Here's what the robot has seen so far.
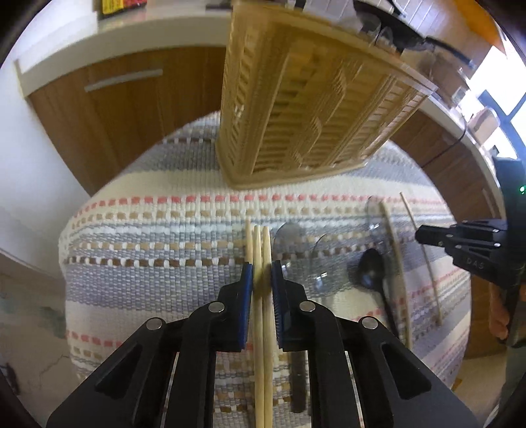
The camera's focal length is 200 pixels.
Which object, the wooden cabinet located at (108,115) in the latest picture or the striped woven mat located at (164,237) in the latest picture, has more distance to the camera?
the wooden cabinet
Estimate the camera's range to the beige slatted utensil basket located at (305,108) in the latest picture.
110 mm
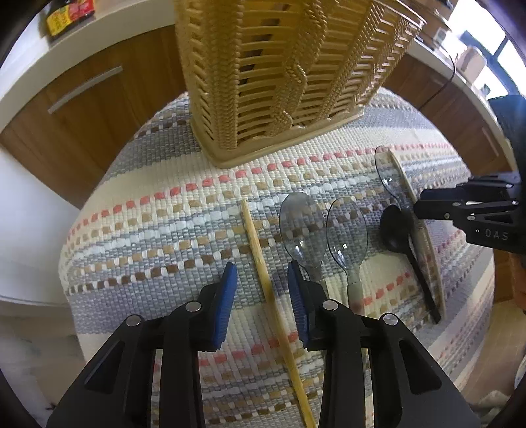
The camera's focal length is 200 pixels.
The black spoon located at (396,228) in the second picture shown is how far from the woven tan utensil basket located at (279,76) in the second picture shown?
140 mm
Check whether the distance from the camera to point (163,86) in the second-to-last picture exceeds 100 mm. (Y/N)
Y
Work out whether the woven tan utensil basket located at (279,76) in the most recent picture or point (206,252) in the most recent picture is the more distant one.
point (206,252) in the most recent picture
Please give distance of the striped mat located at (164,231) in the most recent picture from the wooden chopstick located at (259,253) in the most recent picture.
69 mm
